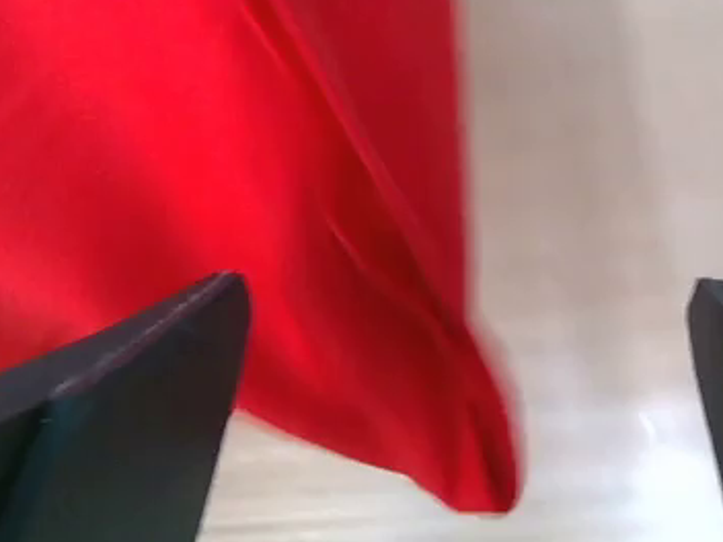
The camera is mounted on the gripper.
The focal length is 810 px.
the surface at column 483, row 220 behind the surface at column 9, row 510 (depth): 13.7 inches.
measured depth of the surface at column 15, row 421: 3.4 inches.
the surface at column 625, row 362 depth estimate: 15.5 inches.
the surface at column 257, row 483 depth: 18.8 inches.
d(the surface at column 257, row 483, the surface at column 469, row 66): 10.4 inches.
depth to the surface at column 469, row 66: 17.4 inches.
camera depth of the surface at column 703, row 130: 15.2 inches.
